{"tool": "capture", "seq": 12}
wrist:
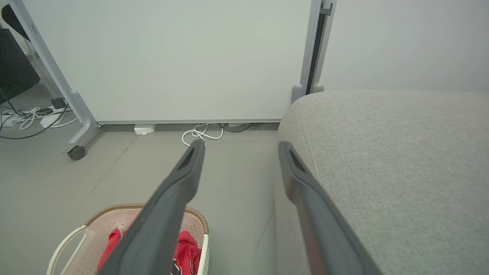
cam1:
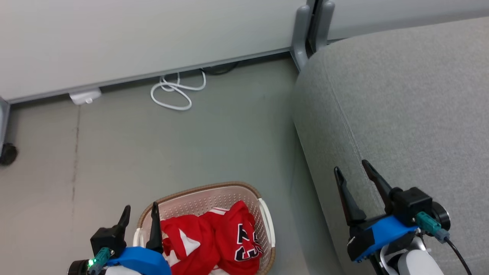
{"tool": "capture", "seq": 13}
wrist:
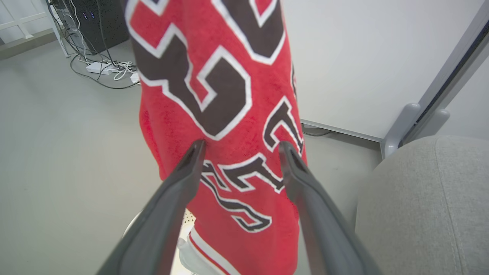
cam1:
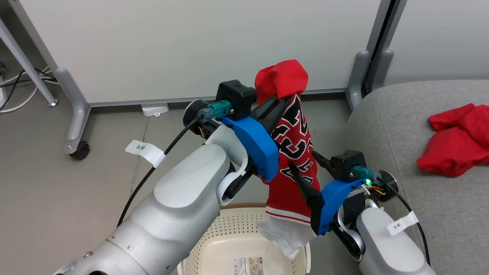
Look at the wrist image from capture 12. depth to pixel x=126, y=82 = 73.7cm
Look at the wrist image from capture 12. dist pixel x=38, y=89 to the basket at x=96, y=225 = 189.1cm
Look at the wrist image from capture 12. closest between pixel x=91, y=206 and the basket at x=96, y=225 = the basket at x=96, y=225
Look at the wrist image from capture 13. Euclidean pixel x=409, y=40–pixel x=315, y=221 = 60.6cm
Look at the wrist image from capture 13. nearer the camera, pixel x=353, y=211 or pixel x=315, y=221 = pixel x=315, y=221
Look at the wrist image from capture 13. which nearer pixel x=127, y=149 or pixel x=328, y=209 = pixel x=328, y=209
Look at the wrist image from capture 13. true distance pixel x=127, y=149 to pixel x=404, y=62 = 97.4cm
